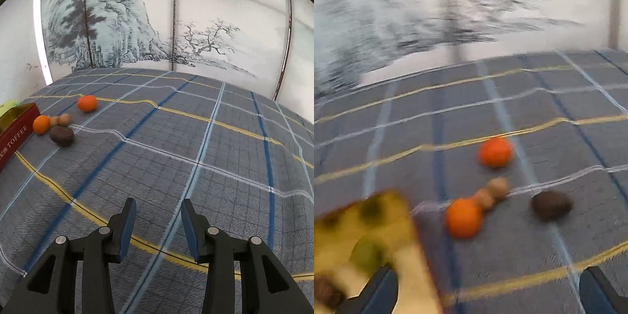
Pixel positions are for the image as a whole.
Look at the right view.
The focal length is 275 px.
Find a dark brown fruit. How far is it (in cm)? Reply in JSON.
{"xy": [552, 205], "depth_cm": 25.9}
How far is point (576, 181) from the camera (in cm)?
30.8
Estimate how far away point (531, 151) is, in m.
0.35
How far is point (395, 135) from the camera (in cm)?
41.8
